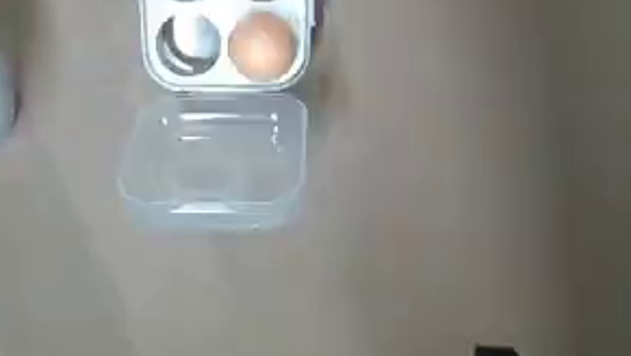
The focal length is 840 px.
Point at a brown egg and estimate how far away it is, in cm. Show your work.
Location: (263, 40)
Opposite edges: (232, 32), (292, 62)
Size in the image = √((292 − 232)² + (62 − 32)²) = 67 px
Real size ≈ 4.1 cm
Depth = focal length × real size / size in the image = 840 × 4.1 / 67 = 51.4 cm
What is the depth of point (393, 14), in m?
0.54
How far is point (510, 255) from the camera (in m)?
0.57
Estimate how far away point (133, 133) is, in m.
0.57
